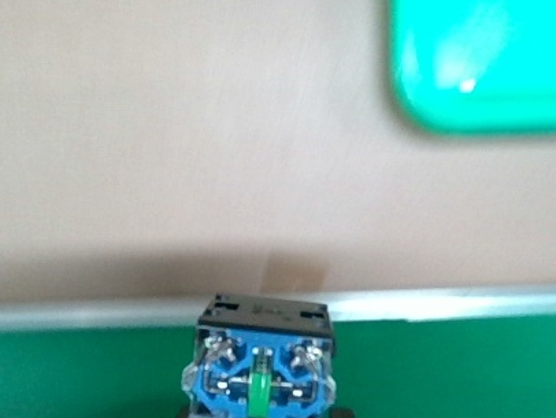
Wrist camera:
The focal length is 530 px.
I need to know which is nearer the camera, point <427, 28> or the spot @ <263, 389>. Use a full sentence. From the camera's viewpoint, the closer of point <427, 28> and the spot @ <263, 389> is the spot @ <263, 389>.
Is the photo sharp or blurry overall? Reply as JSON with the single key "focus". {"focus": "blurry"}
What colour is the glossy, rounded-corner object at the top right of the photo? It is bright green, leaning towards turquoise.
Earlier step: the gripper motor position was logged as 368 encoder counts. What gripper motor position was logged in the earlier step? The logged gripper motor position was 368 encoder counts.
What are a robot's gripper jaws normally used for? Grasping and holding objects.
